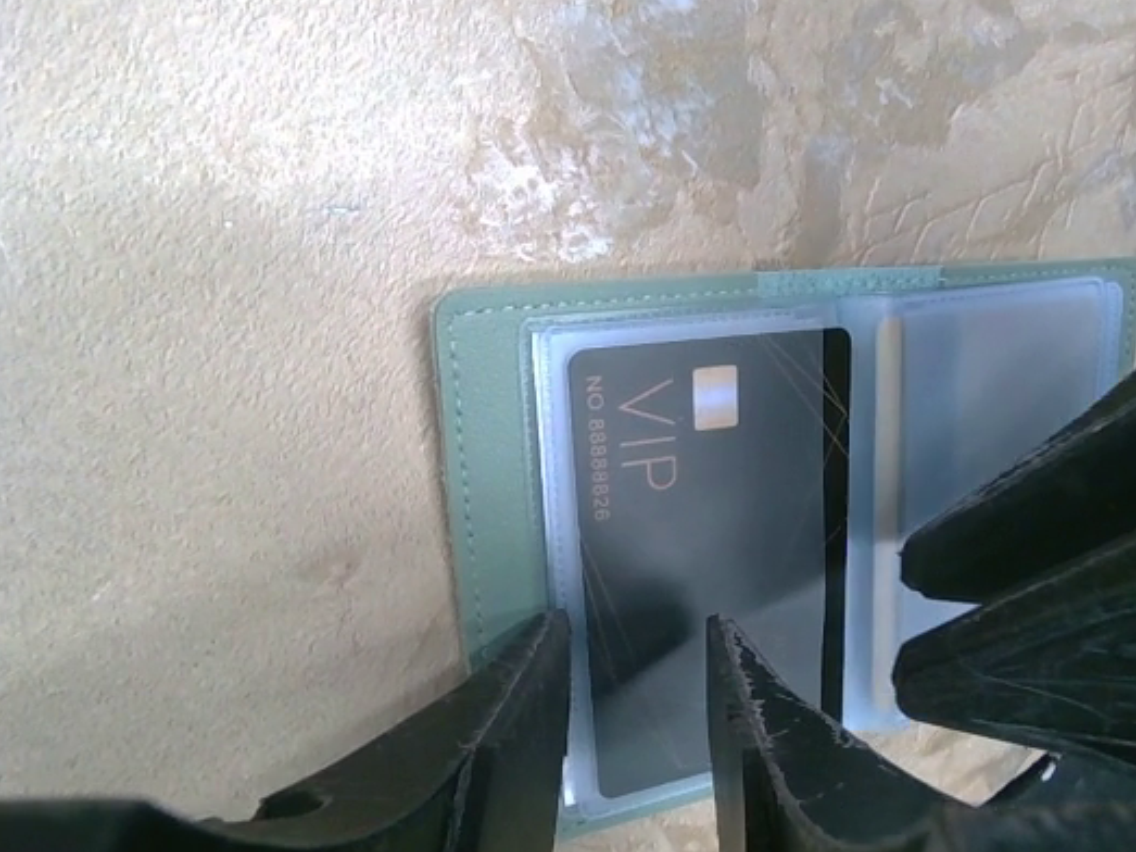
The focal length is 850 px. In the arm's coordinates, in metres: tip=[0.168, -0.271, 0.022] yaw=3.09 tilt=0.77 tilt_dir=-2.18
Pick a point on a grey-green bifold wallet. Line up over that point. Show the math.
Grey-green bifold wallet: at (678, 453)
Spot straight below the gripper: (614, 618)
Gap right in the image ≈ 0.011 m
Gap up in the image ≈ 0.030 m
Image right, in the arm's axes = (cos(yaw), sin(yaw)) = (cos(3.09), sin(3.09)) = (-0.999, 0.052)
Image up, in the arm's axes = (-sin(yaw), cos(yaw)) = (-0.052, -0.999)
Move = gap right × image right + gap up × image up = 0.011 × (-0.999, 0.052) + 0.030 × (-0.052, -0.999) = (-0.013, -0.029) m
New position = tip + move = (0.168, -0.271) + (-0.013, -0.029) = (0.155, -0.300) m
Length of the move = √((-0.013)² + (-0.029)²) = 0.032 m
Already lined up (within 0.02 m)? 0.032 ≥ 0.02, so no
